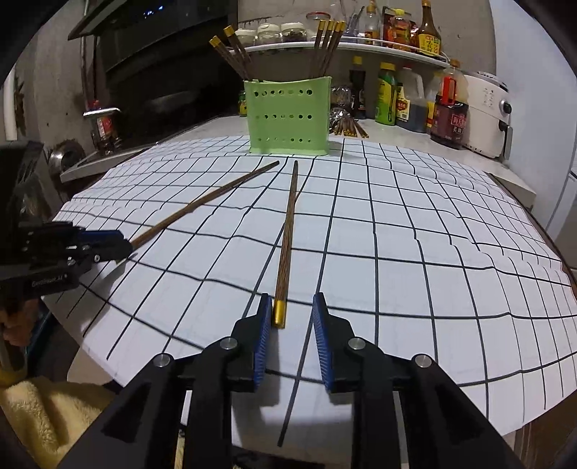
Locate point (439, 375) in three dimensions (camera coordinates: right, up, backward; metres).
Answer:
(0.049, -0.043, -0.052)

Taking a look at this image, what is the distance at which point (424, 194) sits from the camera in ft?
0.80

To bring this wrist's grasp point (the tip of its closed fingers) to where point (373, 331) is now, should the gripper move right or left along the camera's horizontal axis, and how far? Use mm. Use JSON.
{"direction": "right", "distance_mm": 47}

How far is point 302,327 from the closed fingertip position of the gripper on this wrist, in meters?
0.01

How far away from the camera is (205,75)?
699mm

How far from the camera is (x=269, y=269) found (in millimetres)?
156

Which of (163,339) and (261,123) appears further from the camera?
(261,123)

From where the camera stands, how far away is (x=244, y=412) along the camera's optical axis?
0.09 meters

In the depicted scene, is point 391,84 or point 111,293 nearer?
point 111,293

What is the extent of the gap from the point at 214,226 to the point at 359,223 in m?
0.13

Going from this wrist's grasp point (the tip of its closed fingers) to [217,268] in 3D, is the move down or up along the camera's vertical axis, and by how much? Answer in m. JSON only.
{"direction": "up", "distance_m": 0.020}

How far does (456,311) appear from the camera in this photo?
11.8 cm

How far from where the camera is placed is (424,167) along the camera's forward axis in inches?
12.27

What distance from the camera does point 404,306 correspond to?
0.420 ft

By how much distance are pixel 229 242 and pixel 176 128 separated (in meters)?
0.78

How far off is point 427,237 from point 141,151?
72.5 cm

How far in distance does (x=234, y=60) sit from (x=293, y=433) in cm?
42.3

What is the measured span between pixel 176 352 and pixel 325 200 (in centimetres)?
19.2

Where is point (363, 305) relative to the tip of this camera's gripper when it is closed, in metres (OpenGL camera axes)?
(0.044, -0.001, -0.002)

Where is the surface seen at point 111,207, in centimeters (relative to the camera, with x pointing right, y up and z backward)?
(-26.7, 5.8, -24.5)

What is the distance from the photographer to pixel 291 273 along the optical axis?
15.5 centimetres

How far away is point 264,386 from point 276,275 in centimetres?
7.6

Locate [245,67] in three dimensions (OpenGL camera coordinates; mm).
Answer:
(-72, 279, -257)

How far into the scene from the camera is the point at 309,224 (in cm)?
19.5

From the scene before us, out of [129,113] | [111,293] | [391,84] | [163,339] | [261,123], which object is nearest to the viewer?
[163,339]

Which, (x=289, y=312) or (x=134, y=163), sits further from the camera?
(x=134, y=163)

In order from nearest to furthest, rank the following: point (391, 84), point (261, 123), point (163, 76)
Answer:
point (261, 123) < point (391, 84) < point (163, 76)
